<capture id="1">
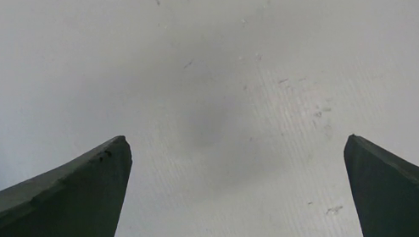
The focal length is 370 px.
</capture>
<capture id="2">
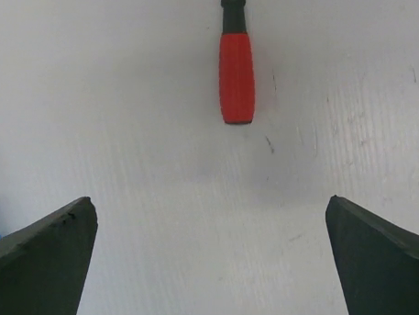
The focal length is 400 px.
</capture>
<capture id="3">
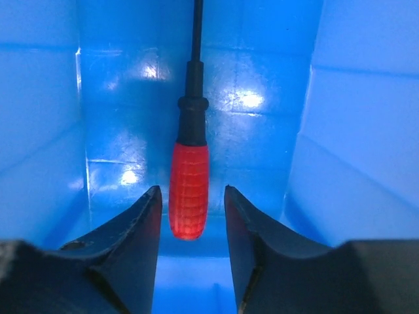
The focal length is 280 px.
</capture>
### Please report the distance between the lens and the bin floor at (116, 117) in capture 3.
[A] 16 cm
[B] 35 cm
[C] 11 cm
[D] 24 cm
[A] 16 cm

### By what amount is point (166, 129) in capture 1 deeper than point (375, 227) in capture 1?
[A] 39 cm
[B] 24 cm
[B] 24 cm

